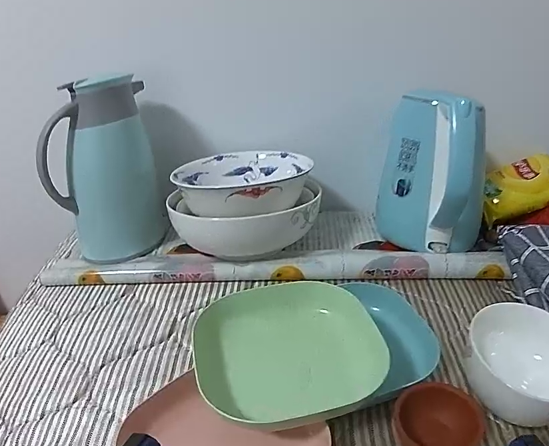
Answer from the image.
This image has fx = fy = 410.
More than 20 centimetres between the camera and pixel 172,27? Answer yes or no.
yes
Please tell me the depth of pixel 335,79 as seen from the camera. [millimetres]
approx. 562 millimetres
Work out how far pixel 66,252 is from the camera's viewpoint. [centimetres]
approx. 56.6 centimetres
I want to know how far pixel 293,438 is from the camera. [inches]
approx. 10.6 inches
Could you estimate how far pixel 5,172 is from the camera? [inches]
approx. 24.2 inches
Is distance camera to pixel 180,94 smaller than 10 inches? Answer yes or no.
no
